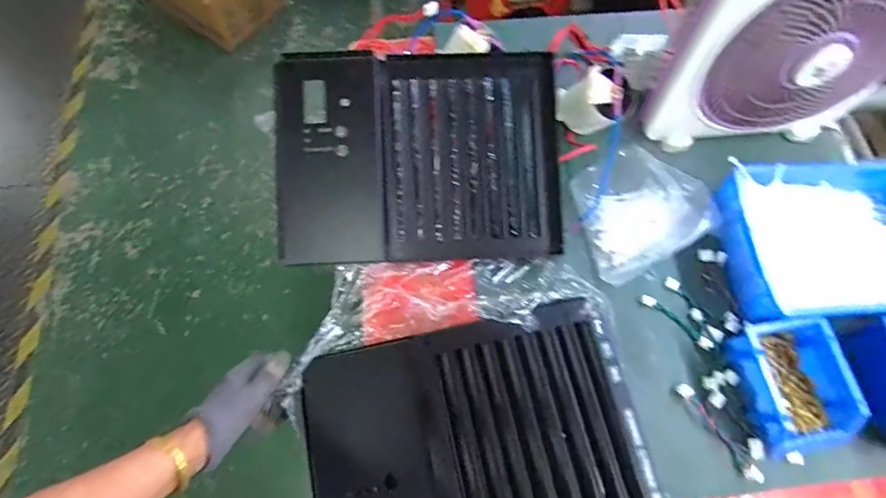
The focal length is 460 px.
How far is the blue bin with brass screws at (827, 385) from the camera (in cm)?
55.6
